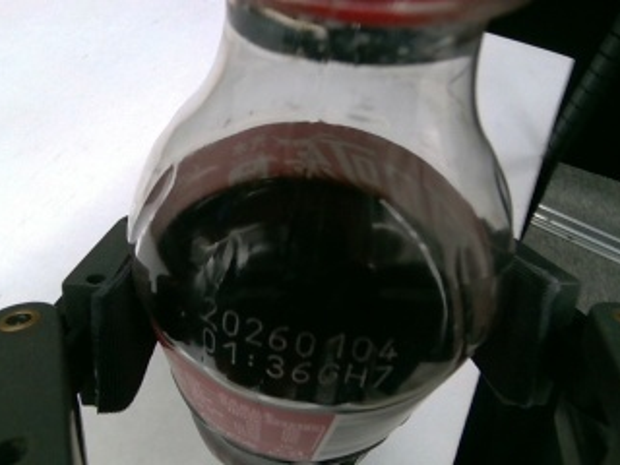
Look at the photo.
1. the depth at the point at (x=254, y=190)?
0.063 m, roughly.
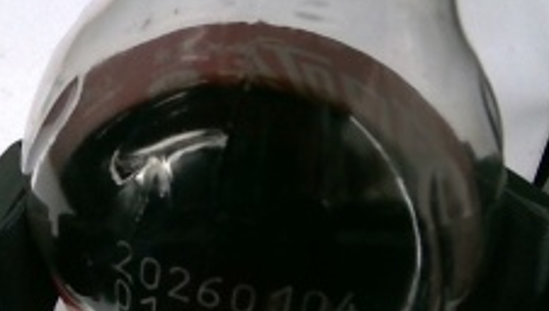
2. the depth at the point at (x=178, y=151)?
0.066 m, roughly.
